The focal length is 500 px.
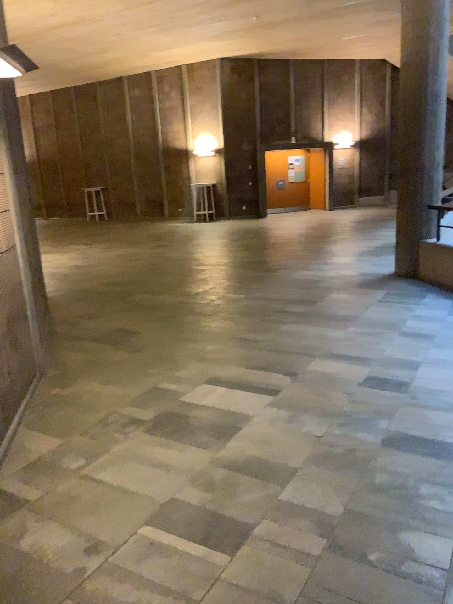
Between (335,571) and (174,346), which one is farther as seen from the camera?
(174,346)

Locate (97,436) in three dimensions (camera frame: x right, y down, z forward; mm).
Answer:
(-772, 846, 3008)

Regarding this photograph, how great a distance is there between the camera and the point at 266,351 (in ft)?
14.0

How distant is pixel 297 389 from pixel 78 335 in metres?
2.40

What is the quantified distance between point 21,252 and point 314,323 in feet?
8.95

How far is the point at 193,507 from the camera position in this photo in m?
2.31

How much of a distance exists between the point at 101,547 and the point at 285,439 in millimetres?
1173

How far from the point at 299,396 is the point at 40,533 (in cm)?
181

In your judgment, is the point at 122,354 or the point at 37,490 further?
the point at 122,354

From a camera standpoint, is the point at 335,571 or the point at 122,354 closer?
the point at 335,571

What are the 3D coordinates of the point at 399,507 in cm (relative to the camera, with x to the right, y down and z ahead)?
(77, 94, 222)

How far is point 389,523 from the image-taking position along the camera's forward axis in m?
2.12

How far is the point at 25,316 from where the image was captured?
3.54 metres

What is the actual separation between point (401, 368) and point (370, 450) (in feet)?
3.96

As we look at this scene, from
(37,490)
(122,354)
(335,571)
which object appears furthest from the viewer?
(122,354)

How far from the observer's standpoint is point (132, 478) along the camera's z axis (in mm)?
2557

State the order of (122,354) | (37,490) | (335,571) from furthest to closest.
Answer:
(122,354), (37,490), (335,571)

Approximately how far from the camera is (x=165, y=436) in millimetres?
2961

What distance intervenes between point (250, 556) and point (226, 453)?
0.78 metres

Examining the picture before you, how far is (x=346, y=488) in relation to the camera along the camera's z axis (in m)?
2.38

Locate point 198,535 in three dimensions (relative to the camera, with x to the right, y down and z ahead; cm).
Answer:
(-12, 102, 212)

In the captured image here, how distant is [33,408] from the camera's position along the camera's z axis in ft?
11.2

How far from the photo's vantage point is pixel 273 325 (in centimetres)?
490
